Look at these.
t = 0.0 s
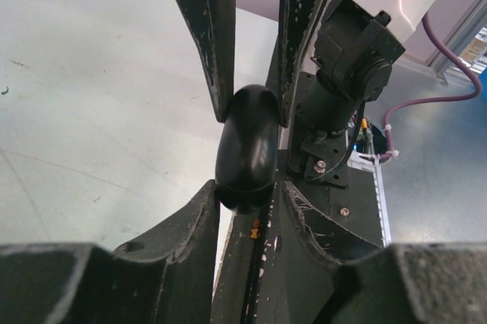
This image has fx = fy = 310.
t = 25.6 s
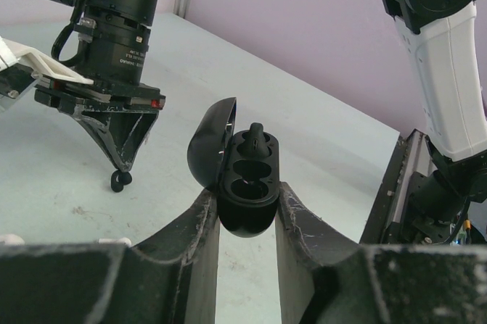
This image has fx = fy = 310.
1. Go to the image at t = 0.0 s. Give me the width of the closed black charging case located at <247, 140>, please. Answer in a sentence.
The width across the closed black charging case located at <247, 140> works out to 2.4 cm.
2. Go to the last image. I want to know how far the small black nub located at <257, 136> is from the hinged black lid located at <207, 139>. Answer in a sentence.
A straight line from the small black nub located at <257, 136> to the hinged black lid located at <207, 139> would be 2.8 cm long.
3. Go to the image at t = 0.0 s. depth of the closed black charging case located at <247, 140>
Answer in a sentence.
The closed black charging case located at <247, 140> appears at a camera distance of 12.6 cm.
